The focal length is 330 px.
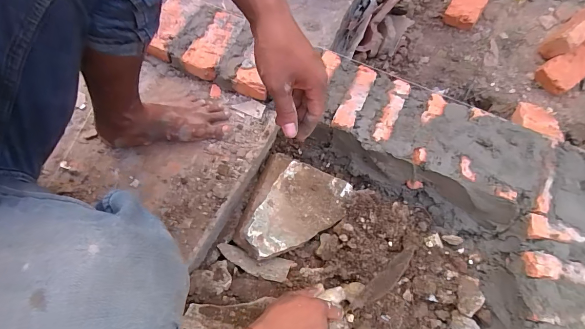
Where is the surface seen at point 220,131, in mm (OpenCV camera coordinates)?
(-142, -64, 655)

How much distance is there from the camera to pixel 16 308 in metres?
0.164

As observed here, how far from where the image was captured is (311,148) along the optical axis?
28.24 inches

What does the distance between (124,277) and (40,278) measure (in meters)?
0.039

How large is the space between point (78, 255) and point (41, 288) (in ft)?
0.070

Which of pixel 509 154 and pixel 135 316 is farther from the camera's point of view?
pixel 509 154

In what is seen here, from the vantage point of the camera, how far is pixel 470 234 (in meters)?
0.660

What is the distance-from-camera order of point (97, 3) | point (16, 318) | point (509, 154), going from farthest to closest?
point (509, 154) > point (97, 3) > point (16, 318)

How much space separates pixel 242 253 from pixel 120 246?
18.35 inches

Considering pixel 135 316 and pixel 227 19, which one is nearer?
pixel 135 316

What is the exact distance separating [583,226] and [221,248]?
63.6 cm

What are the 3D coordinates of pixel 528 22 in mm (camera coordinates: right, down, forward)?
(602, -360, 856)

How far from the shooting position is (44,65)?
33.6 cm

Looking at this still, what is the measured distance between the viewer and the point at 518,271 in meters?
0.571

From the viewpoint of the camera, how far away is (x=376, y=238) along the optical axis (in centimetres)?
61.4

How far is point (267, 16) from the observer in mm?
328

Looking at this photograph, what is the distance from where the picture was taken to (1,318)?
0.164m

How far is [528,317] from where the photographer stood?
1.733 ft

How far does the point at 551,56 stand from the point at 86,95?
105.4cm

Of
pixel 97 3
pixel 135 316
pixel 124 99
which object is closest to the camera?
pixel 135 316

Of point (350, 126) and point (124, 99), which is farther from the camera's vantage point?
point (350, 126)

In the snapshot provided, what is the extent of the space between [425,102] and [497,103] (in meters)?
0.313

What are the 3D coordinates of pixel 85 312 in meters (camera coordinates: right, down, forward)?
(-0.108, 0.077, 0.174)
